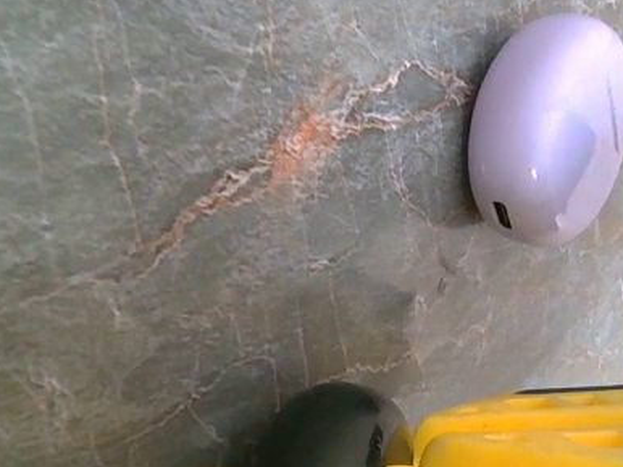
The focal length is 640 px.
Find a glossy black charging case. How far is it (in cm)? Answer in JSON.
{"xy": [320, 435], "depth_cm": 8.9}
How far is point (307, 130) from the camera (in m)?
0.100
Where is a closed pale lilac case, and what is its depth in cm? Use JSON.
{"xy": [549, 128], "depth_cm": 12.1}
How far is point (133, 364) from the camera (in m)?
0.087
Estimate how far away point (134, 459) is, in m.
0.091
